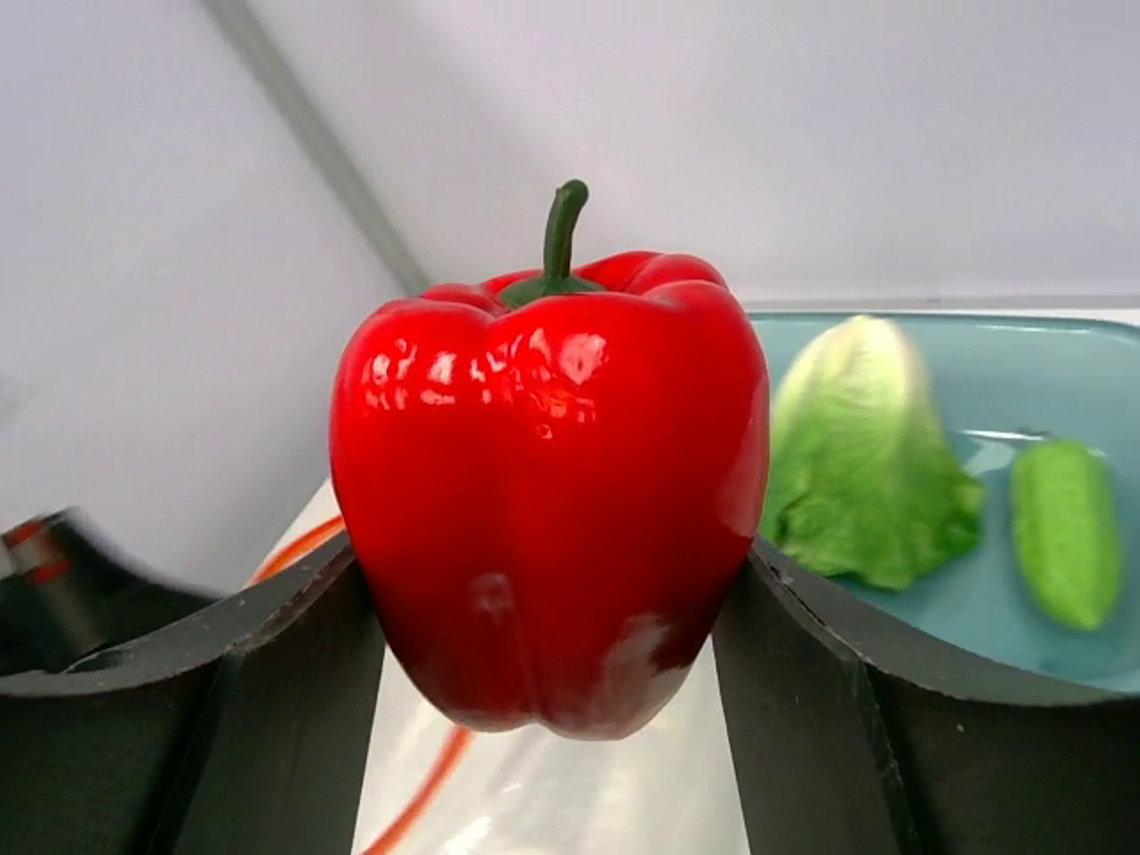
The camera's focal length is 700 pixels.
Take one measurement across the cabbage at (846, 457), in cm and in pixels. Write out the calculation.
Physical span ≈ 16.4 cm
Edge pixels: (798, 355), (907, 585)
Apparent span = √((907 - 798)² + (585 - 355)²) = 255 px
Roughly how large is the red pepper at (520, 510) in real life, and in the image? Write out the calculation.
Physical span ≈ 7.3 cm
Edge pixels: (377, 606), (761, 350)
Apparent span = √((761 - 377)² + (606 - 350)²) = 462 px
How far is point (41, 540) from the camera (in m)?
0.238
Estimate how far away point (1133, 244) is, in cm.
50.1
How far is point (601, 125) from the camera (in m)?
0.628
